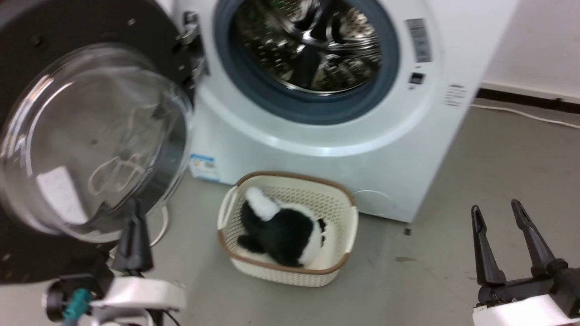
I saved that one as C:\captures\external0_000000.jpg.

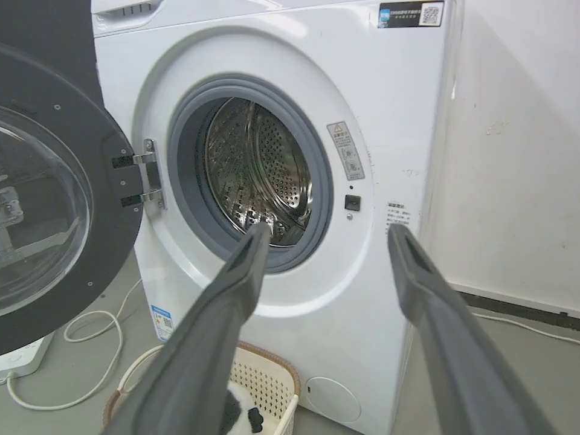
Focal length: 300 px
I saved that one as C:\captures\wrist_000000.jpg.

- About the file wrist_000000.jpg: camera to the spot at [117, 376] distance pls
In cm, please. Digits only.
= 74.1
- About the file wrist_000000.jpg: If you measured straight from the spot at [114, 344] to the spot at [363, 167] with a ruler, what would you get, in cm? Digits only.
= 84.1
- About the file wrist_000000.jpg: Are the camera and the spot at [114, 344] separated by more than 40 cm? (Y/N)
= Y
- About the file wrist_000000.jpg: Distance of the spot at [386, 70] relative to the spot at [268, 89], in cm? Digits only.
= 17.2
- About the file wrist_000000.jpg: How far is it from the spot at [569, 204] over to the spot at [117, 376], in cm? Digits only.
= 119.7
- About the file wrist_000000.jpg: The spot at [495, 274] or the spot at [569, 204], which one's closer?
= spot at [569, 204]
